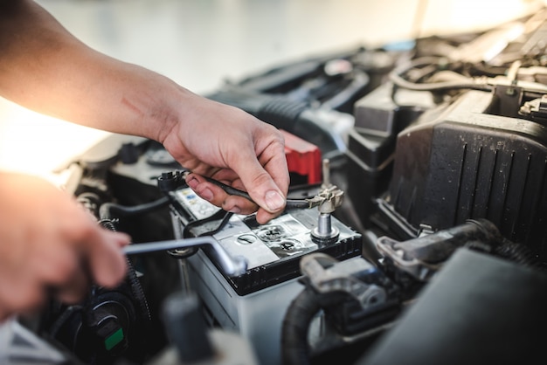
**What's the camera depth reading for the red terminal cover at x=302, y=157 in millimetres?**
around 608 mm

